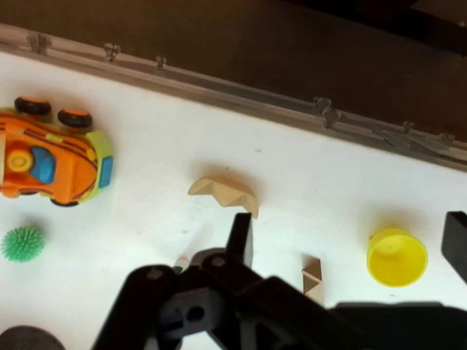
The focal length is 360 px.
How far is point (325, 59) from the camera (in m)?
1.099
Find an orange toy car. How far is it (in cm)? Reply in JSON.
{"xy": [42, 155], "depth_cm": 32.5}
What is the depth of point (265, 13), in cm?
107.3
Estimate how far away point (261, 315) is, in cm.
8.7
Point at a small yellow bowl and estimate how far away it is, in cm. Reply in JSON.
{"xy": [397, 257], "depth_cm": 36.1}
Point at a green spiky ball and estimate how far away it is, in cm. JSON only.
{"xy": [22, 244], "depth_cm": 37.0}
